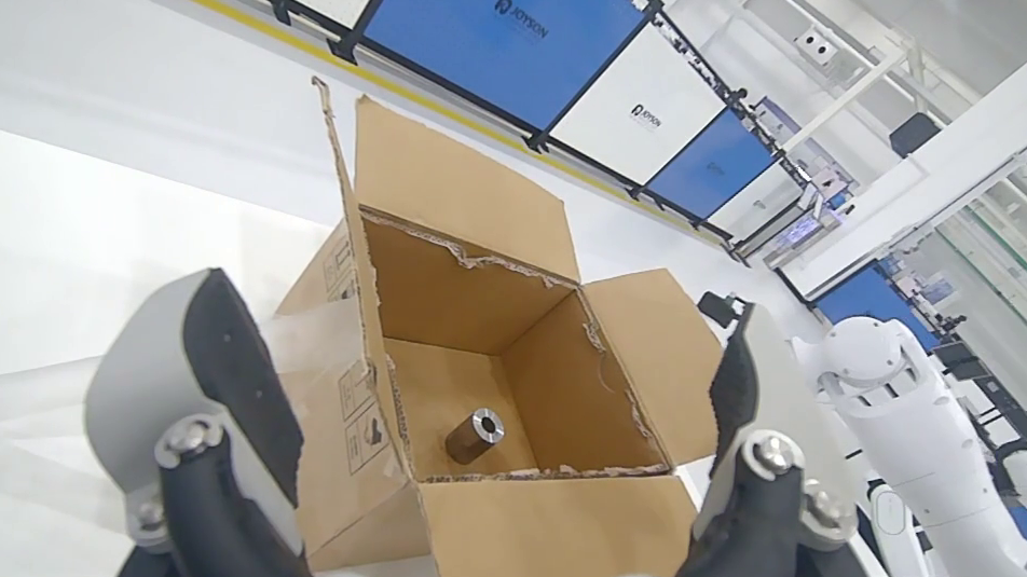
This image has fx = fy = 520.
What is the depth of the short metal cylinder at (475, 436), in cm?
54.6
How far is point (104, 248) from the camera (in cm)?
43.3
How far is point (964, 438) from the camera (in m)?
0.501
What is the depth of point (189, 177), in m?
1.393
